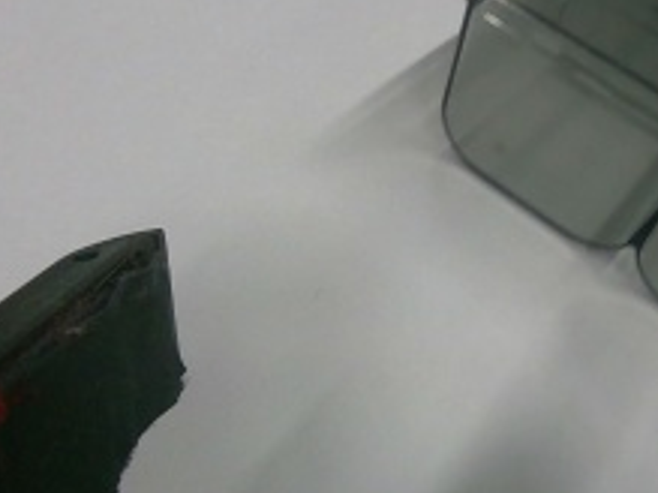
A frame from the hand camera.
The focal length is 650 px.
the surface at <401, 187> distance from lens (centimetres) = 17
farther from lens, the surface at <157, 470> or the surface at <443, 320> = surface at <443, 320>
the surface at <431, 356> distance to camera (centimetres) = 14
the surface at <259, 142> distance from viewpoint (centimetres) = 17
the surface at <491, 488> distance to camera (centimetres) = 12
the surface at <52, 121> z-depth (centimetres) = 17
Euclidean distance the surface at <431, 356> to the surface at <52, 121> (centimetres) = 11
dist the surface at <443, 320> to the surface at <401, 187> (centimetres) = 4
